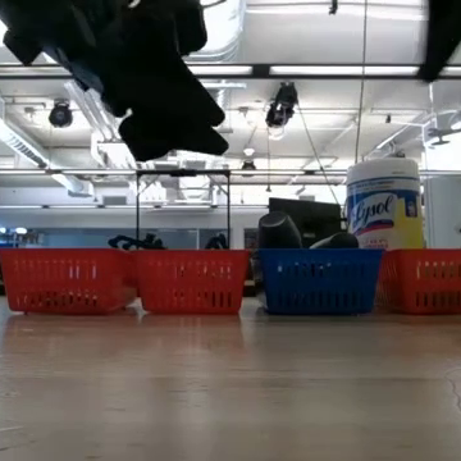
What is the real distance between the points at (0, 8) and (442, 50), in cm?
36.5
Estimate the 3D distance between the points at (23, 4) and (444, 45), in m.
0.349
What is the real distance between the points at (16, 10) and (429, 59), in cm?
35.0
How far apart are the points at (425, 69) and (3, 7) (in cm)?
35.7
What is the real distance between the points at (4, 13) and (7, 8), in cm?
0.8
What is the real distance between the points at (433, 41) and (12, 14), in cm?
35.5
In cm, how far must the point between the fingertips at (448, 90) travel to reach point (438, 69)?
3.1
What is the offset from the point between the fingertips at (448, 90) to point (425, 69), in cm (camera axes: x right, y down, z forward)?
-2.7, -1.0, -1.6
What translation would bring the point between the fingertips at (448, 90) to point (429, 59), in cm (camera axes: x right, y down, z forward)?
-2.7, -1.6, -2.0
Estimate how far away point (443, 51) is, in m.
0.297
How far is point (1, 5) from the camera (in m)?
0.371
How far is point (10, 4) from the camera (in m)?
0.372
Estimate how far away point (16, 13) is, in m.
0.384
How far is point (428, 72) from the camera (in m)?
0.310
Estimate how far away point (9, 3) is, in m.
0.370
